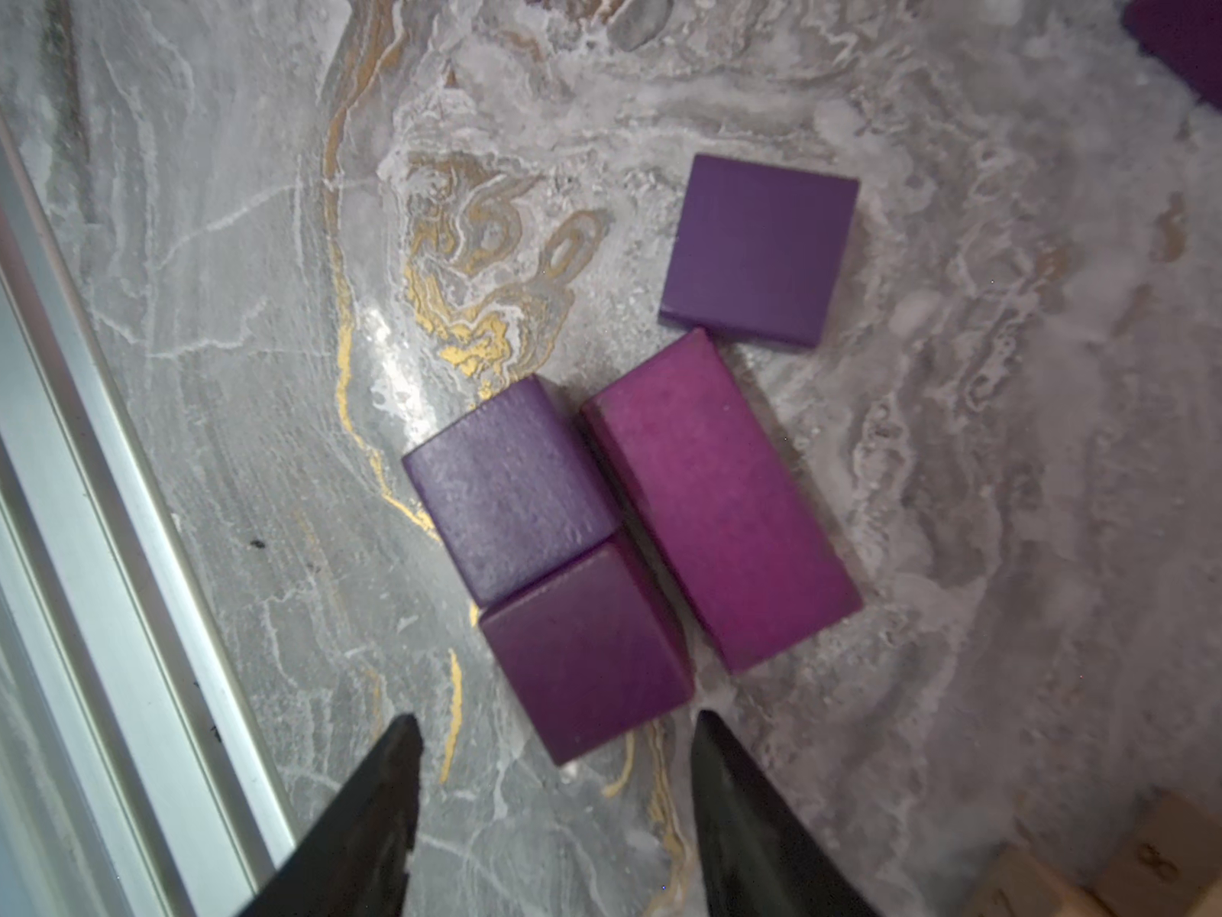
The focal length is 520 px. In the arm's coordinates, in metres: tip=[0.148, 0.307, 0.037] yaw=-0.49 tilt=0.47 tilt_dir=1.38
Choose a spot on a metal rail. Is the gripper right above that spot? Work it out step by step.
Metal rail: at (14, 477)
Spot straight below the gripper: (551, 743)
Error right in the image ≈ -0.160 m
Error up in the image ≈ 0.041 m
Image right, in the arm's axes = (cos(yaw), sin(yaw)) = (cos(-0.49), sin(-0.49)) = (0.882, -0.471)
Image up, in the arm's axes = (-sin(yaw), cos(yaw)) = (0.471, 0.882)
Move = error right · image right + error up · image up = -0.160 · (0.882, -0.471) + 0.041 · (0.471, 0.882) = (-0.122, 0.112) m
New position = tip + move = (0.148, 0.307) + (-0.122, 0.112) = (0.026, 0.419) m
Distance to move = √((-0.122)² + 0.112²) = 0.166 m
Lined up (within 0.02 m)? 0.166 ≥ 0.02, so no
